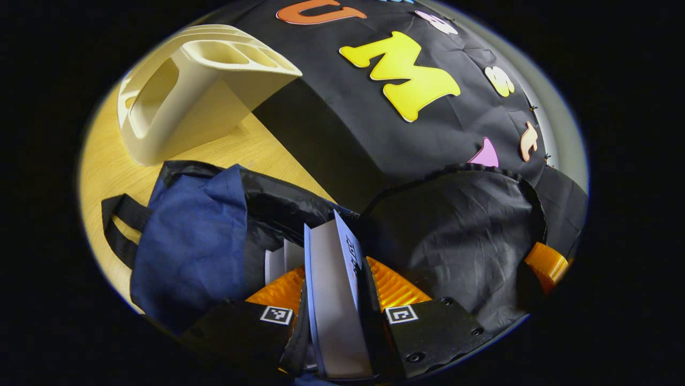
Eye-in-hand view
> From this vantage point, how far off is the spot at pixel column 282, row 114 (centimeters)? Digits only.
39.5
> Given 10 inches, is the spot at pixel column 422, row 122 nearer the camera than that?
nope
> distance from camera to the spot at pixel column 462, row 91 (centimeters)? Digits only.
36.9
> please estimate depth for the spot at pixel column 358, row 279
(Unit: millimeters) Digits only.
111
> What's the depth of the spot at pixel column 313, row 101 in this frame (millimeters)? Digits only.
383
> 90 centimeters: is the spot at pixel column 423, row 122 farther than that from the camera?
nope
